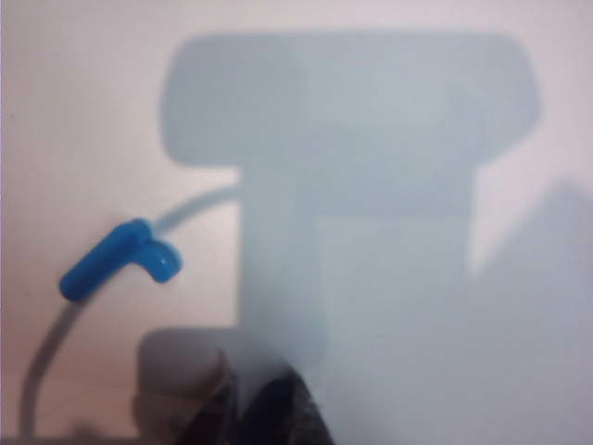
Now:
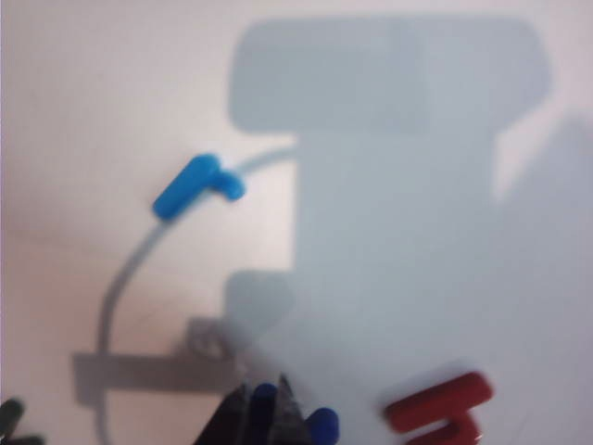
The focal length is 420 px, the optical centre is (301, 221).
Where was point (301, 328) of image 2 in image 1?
hidden
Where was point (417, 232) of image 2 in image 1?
[385, 316]
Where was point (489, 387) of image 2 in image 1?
out of view
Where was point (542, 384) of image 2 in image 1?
out of view
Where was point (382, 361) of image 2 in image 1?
out of view
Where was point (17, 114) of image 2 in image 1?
out of view
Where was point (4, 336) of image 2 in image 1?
out of view
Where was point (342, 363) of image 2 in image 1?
out of view
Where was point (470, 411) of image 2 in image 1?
out of view
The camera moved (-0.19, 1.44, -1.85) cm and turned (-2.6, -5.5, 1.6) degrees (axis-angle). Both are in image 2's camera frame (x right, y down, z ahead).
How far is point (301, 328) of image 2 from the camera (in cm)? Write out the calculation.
In image 1: hidden, so can't triangulate
Depth by eye ≈ 12.7 cm
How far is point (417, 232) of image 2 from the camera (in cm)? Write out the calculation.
In image 1: (385, 316)
Lens distortion: small
Corrected for the turn = (385, 316) rotated by (2.6, 5.5, -1.6) degrees = (429, 295)
Shift in y = 295 - 232 = 63 px
Pixels from centre = 295 - 221 = 74 px
Depth = (focal length × move down - pixels from centre × move ahead) / shift = (420 × 1.44 - 74 × (-1.85)) / 63 = (604.8 - (-136.9)) / 63 = 741.7 / 63 = 11.8 cm
